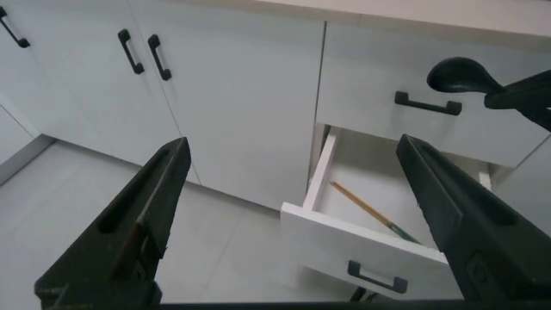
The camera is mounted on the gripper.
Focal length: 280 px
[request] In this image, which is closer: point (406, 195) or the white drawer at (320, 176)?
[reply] white drawer at (320, 176)
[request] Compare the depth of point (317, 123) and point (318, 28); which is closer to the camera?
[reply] point (318, 28)
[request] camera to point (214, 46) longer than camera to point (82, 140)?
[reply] Nope
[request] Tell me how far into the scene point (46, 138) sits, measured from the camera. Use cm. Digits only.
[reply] 121.8
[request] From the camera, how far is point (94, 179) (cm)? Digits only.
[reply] 113.8
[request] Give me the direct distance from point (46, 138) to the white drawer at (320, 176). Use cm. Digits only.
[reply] 124.3
